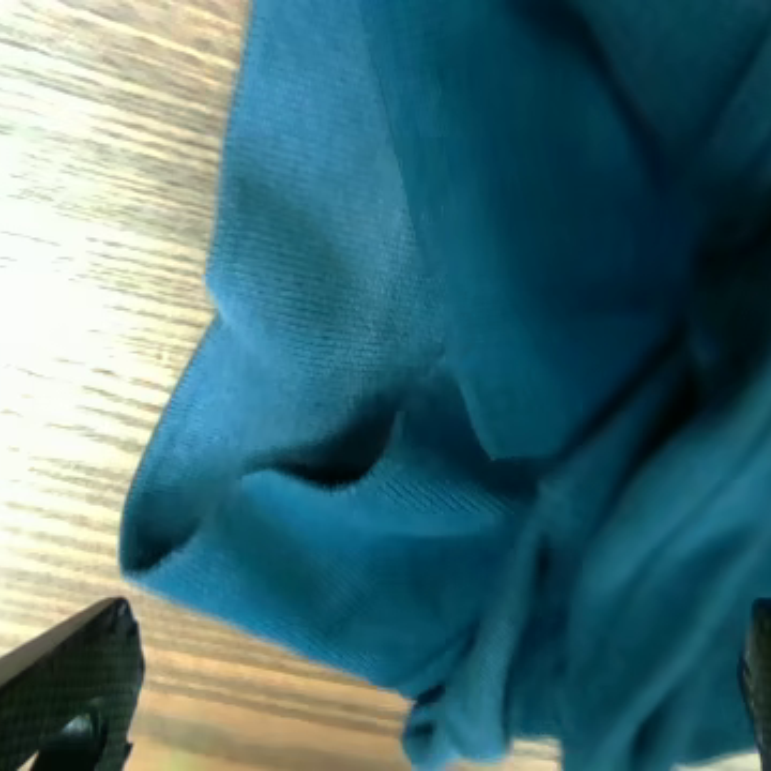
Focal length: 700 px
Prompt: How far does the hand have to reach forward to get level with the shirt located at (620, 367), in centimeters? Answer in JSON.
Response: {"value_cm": 6.9}

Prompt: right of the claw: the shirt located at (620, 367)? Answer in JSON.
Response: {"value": true}

